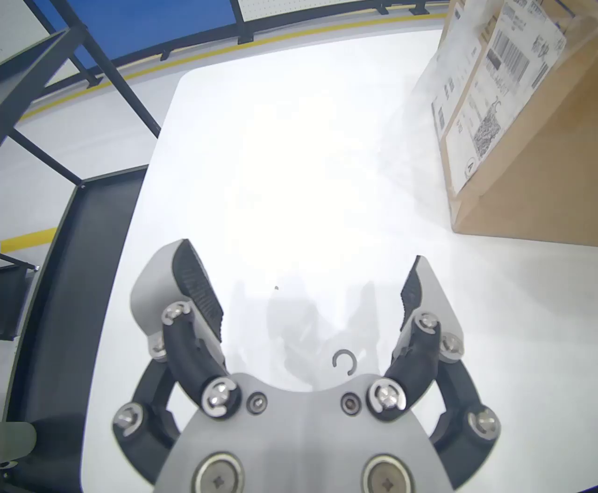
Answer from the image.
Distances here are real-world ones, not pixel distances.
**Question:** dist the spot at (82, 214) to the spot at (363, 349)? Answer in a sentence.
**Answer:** It comes to 0.848 m.

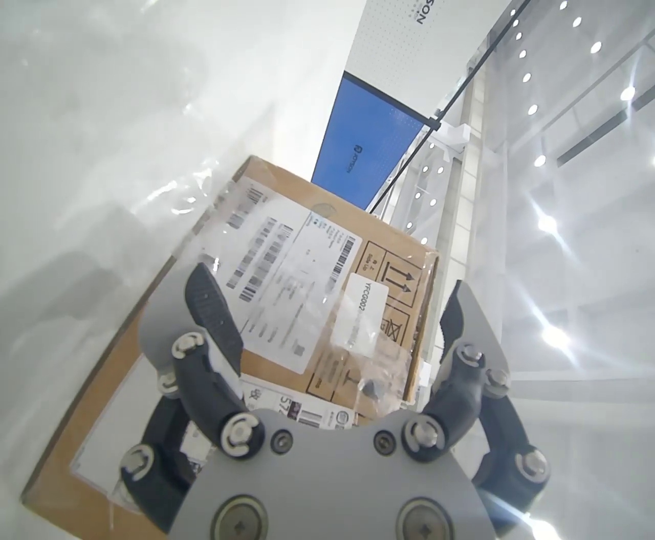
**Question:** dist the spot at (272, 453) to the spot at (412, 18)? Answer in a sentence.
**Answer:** It comes to 2.359 m.

